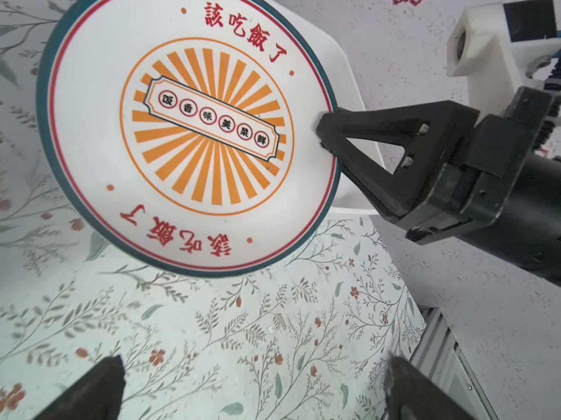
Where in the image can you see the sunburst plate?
(187, 131)
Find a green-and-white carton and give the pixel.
I can't spot any green-and-white carton.
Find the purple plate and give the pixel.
I can't spot any purple plate.
